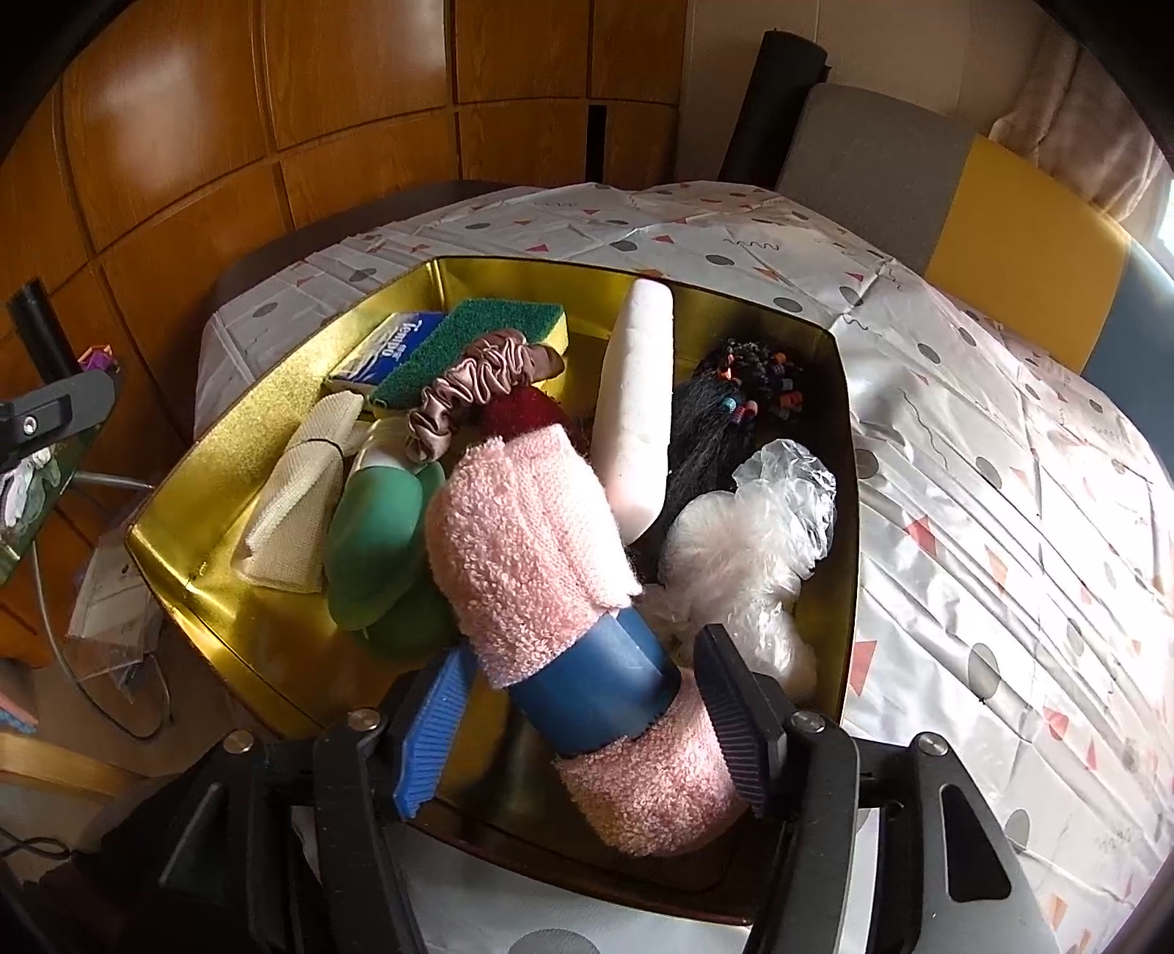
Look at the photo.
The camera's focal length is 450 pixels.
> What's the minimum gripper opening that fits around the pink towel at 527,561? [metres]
0.047 m
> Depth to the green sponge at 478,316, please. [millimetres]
239 mm
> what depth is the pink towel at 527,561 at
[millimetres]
101 mm
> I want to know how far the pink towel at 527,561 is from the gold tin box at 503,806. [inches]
3.6 in
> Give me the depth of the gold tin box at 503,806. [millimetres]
125 mm
